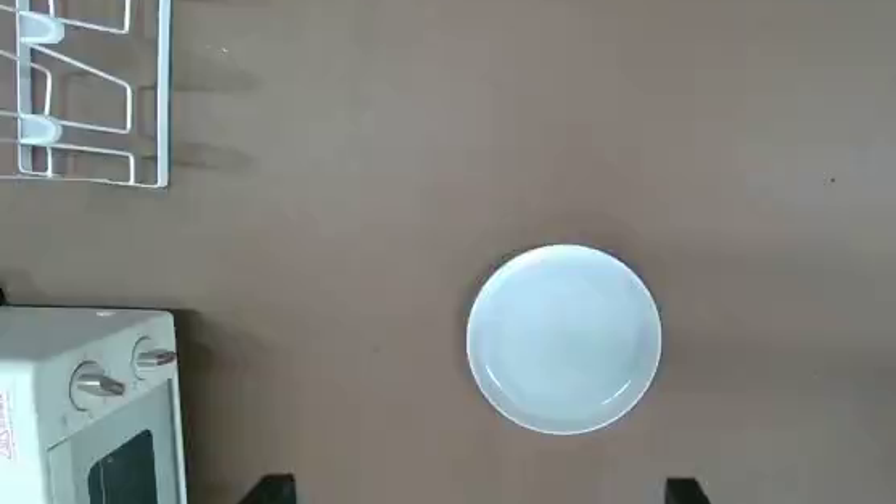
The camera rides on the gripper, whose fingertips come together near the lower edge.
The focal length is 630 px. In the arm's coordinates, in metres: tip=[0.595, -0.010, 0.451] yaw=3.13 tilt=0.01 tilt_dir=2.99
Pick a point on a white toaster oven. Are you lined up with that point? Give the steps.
White toaster oven: pixel (89, 438)
Where the gripper would land: (513, 279)
Offset right in the picture ≈ -0.318 m
Offset up in the picture ≈ -0.102 m
Picture right, in the arm's axes = (cos(yaw), sin(yaw)) = (cos(3.13), sin(3.13)) = (-1.000, 0.012)
Picture up, in the arm's axes = (-sin(yaw), cos(yaw)) = (-0.012, -1.000)
Move = offset right × picture right + offset up × picture up = -0.318 × (-1.000, 0.012) + (-0.102) × (-0.012, -1.000) = (0.319, 0.098) m
Goal = tip + move = (0.595, -0.010) + (0.319, 0.098) = (0.914, 0.088) m
Length of the move = √(0.319² + 0.098²) = 0.334 m
Lined up (within 0.02 m)? 0.334 ≥ 0.02, so no
